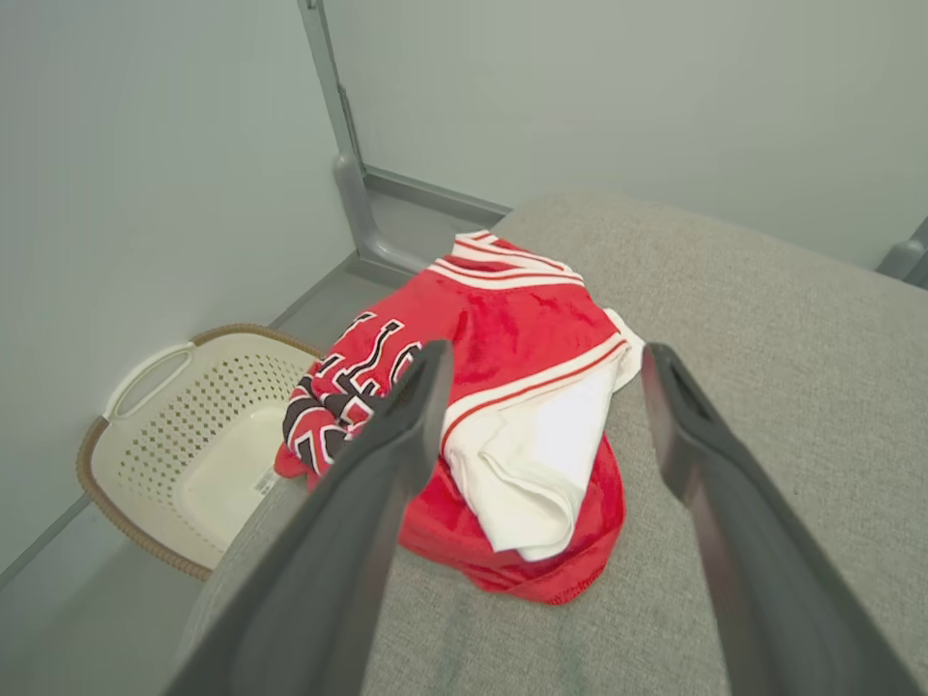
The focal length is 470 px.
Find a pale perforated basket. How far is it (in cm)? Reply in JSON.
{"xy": [222, 387], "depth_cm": 60.0}
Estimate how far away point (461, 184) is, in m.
0.905
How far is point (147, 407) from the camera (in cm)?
52.6
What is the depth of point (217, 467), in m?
0.596
